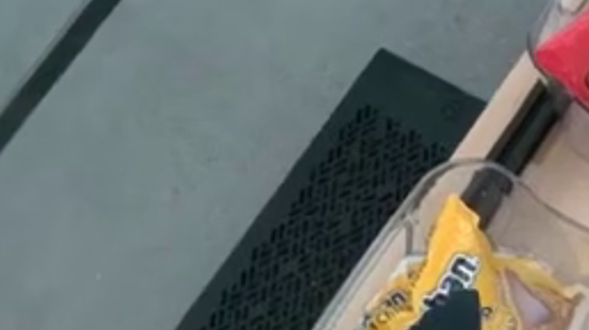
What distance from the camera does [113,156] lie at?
5.512ft

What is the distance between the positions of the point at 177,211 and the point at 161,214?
0.035 metres

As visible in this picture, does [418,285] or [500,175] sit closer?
[418,285]

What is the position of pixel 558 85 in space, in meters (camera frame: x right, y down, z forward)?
(0.139, -0.043, 0.378)

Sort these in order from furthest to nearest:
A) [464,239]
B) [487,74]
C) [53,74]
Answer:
[53,74] → [487,74] → [464,239]

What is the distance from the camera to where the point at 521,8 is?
1442mm

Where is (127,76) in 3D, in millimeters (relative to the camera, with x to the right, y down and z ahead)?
(-350, -191, 1757)

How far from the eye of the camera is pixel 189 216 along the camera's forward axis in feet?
5.071

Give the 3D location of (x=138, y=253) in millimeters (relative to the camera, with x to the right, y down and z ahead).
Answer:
(-293, 175, 1557)

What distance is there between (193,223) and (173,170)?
13.4 centimetres

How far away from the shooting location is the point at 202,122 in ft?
5.347

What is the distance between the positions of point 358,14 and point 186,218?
54.6 centimetres

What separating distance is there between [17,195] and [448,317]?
174.3 centimetres

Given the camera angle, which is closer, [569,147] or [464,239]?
[464,239]

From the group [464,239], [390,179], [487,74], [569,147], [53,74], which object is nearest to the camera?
[464,239]

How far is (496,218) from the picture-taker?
0.452 m

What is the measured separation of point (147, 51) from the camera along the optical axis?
1.767m

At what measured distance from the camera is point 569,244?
1.400 ft

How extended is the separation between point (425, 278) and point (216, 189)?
1.218 m

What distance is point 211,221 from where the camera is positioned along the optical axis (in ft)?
4.993

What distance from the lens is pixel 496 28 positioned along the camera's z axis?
4.745 feet

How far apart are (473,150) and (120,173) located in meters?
1.275

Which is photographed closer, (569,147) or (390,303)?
(390,303)
